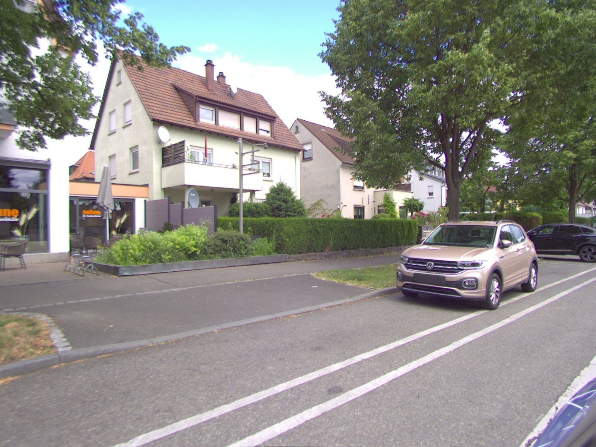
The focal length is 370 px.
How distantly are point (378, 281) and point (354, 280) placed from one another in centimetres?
57

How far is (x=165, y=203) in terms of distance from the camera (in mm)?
17883

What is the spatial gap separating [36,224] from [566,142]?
27.0 meters

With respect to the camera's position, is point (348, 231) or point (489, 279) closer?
point (489, 279)

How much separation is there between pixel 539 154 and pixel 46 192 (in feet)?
88.8

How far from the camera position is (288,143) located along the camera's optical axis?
26276 mm

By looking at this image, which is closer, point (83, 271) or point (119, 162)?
point (83, 271)

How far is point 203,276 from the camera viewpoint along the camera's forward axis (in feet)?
28.9

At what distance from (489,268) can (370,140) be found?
6.01 metres

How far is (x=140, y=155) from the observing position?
797 inches

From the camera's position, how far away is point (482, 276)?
6417mm

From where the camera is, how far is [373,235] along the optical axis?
15.9m

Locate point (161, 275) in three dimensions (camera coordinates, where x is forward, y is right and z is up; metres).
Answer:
(8.81, -3.30, -1.21)

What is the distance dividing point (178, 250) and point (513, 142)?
2351cm

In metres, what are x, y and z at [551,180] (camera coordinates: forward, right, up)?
(23.72, 15.76, 2.59)

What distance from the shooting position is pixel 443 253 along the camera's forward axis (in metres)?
6.90

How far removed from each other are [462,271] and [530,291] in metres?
2.99

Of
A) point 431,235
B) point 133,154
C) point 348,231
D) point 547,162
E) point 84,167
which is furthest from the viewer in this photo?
point 84,167

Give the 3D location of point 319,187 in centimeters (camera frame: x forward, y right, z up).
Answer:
(3420, 192, 320)

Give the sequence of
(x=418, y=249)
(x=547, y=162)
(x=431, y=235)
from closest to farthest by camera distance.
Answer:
(x=418, y=249) → (x=431, y=235) → (x=547, y=162)

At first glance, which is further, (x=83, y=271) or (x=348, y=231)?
(x=348, y=231)

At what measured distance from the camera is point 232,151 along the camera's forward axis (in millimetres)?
23064

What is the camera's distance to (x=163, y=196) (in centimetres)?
1959
